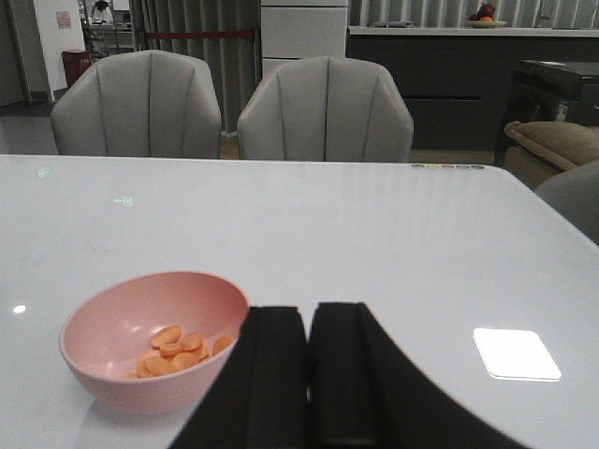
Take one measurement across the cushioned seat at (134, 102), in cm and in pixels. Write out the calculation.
True size ≈ 41.7 cm
Opposite edges: (57, 101), (217, 105)
Size in pixels = √((217 − 57)² + (105 − 101)²) = 160 px
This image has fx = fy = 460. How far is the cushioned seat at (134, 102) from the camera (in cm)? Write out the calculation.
Depth = focal length × true size / size in pixels = 460 × 41.7 / 160 = 119.9 cm
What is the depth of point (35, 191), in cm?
76.0
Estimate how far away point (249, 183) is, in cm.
79.7
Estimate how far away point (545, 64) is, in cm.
174.3
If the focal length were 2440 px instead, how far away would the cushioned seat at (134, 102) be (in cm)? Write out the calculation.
Depth = focal length × true size / size in pixels = 2440 × 41.7 / 160 = 635.9 cm
